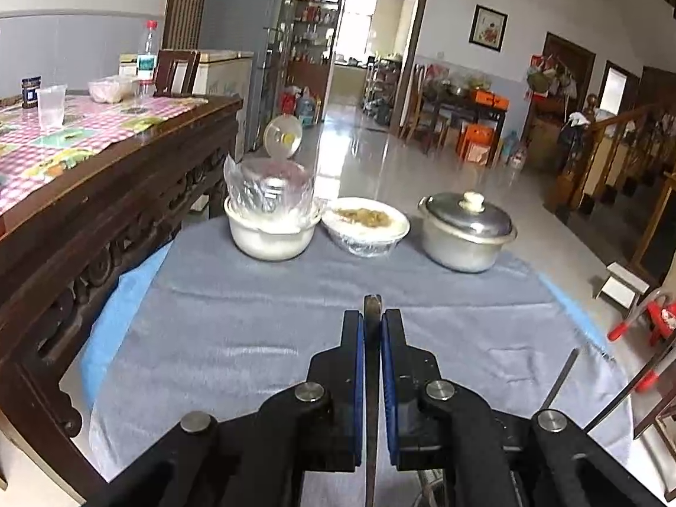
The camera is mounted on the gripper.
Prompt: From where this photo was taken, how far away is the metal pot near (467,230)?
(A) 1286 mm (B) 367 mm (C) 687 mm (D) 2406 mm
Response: (C)

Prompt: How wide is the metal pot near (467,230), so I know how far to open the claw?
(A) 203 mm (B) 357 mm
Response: (A)

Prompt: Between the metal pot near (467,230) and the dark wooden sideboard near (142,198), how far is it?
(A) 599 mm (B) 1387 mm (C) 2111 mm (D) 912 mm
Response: (A)

